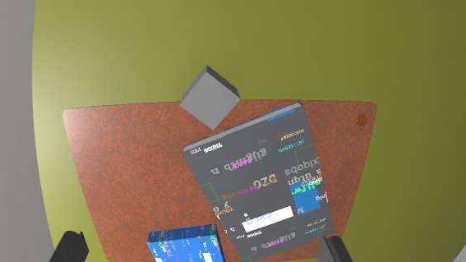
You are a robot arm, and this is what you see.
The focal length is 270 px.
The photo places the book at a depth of 37 cm.
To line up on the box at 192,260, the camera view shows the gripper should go down.
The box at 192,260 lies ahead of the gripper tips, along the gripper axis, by 24 cm.
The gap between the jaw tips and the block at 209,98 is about 22 cm.
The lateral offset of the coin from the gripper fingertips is 22 cm to the right.
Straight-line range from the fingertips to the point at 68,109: 33 cm.
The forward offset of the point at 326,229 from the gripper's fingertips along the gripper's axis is 25 cm.
